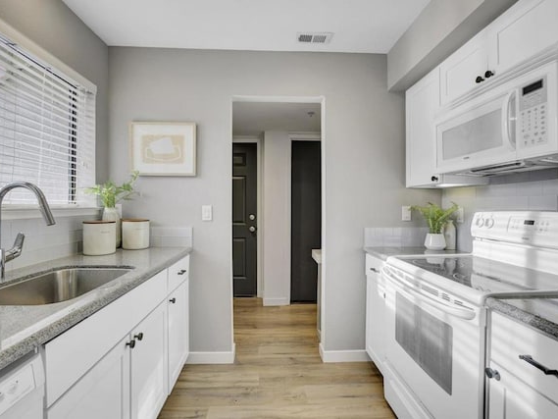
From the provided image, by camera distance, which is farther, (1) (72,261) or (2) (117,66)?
(2) (117,66)

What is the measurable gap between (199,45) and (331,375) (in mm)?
2535

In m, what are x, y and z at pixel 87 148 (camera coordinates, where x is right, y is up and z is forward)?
(-1.29, 0.41, 2.14)

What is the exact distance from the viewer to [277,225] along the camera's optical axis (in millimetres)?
3975

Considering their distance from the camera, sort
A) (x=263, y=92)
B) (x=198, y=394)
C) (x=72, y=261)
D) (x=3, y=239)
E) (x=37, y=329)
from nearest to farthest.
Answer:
(x=37, y=329) → (x=3, y=239) → (x=72, y=261) → (x=198, y=394) → (x=263, y=92)

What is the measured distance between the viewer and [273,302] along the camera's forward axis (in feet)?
13.0

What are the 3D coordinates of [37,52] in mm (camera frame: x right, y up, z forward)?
(-1223, 795, 1609)

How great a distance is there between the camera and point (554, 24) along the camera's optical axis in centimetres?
120

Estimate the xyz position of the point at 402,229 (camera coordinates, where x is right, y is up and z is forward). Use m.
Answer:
(0.95, -0.15, 2.50)

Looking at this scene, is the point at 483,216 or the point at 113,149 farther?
the point at 113,149

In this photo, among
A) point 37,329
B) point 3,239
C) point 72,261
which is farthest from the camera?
point 72,261

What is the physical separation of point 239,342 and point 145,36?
2494 millimetres

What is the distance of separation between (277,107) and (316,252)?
141 cm

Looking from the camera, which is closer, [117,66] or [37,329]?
[37,329]

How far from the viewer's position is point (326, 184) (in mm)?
2447

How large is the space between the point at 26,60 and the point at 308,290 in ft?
11.6

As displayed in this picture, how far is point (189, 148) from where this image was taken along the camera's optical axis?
234cm

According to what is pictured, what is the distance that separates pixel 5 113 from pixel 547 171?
8.58 ft

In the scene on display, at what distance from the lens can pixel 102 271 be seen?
159 centimetres

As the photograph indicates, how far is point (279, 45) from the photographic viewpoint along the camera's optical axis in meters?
2.32

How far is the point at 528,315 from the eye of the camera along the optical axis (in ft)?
2.97

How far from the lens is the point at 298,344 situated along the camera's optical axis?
2766 mm

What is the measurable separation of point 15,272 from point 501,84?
230 centimetres
